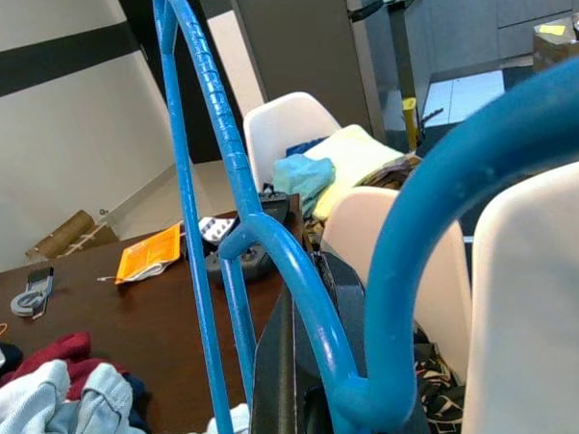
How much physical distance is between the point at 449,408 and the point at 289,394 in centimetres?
49.9

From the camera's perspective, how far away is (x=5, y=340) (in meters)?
0.609

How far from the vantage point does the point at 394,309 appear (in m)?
0.054

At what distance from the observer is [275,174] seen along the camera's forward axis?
44.68 inches

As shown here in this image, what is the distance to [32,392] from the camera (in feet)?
0.844

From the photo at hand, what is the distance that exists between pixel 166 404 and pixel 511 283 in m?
0.353

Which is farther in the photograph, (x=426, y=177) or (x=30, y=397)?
(x=30, y=397)

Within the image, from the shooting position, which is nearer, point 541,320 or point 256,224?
point 256,224

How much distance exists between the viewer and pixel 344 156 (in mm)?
1120

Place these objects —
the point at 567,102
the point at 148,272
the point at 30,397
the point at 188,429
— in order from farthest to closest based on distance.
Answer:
the point at 148,272 > the point at 188,429 > the point at 30,397 > the point at 567,102

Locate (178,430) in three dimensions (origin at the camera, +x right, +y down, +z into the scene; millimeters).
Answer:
(-106, 204, 374)

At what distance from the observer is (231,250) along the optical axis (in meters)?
0.106

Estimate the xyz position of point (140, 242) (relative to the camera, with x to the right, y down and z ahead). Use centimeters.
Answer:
(-28.9, 4.8, 75.8)

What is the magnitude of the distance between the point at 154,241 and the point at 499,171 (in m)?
0.745

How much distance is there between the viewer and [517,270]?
34.4cm

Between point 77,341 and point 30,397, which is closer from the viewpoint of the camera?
point 30,397

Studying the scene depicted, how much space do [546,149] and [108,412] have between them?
32.6 cm

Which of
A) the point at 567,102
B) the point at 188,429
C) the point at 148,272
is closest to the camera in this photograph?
the point at 567,102

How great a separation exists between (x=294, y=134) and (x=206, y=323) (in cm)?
111.7

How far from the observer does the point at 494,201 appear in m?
0.361

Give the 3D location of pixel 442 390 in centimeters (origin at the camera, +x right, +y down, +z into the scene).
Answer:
(19.6, 22.1, 50.0)

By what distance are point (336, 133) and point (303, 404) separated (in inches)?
46.74

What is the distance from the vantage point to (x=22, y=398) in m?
0.252
